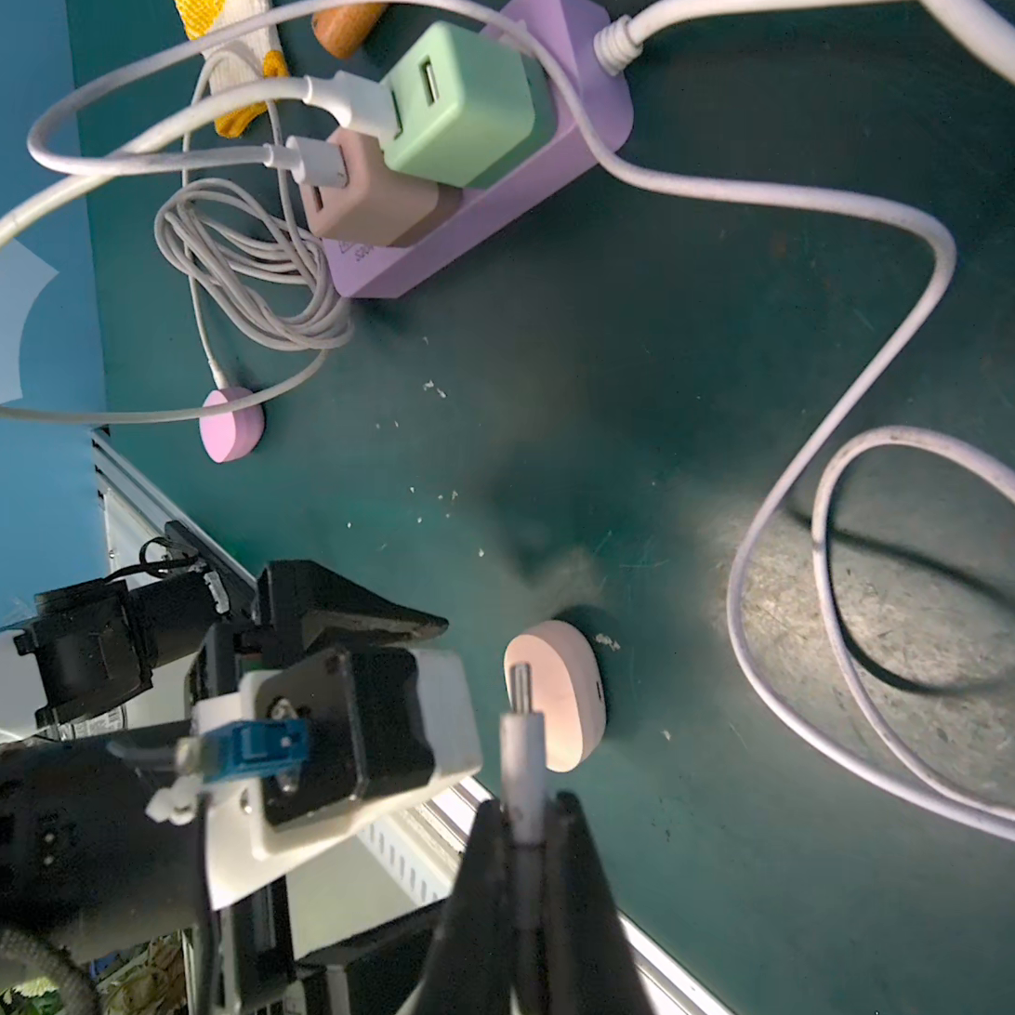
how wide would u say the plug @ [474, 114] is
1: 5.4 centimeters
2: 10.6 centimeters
1
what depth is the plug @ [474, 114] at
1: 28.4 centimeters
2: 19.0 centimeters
2
